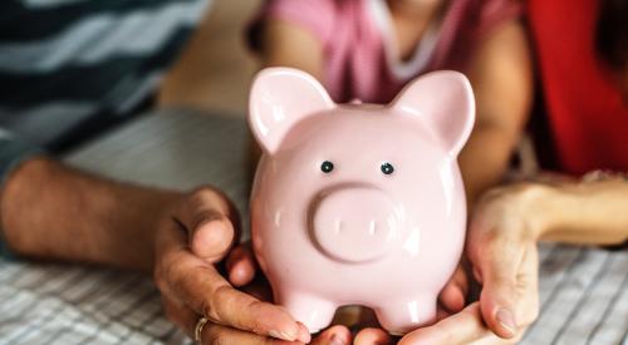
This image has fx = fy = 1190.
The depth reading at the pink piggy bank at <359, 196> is 62.2 cm.
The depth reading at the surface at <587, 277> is 84.4 cm.
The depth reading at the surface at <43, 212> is 86.0 cm.
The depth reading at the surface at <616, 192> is 80.9 cm.
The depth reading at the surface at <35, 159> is 88.6 cm.
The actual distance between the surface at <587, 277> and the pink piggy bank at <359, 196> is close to 28.6 cm.
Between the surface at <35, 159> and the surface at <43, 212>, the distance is 4.8 cm.
